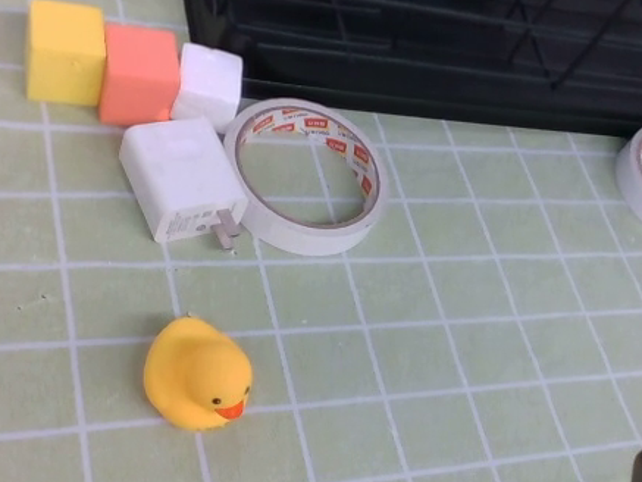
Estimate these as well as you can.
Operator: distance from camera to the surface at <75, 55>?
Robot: 440 mm
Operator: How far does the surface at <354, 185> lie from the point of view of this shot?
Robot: 503 mm
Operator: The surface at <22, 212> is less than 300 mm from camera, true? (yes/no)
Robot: no
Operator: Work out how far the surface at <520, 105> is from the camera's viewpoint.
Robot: 565 mm
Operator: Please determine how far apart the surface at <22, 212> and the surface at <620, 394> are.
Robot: 327 mm
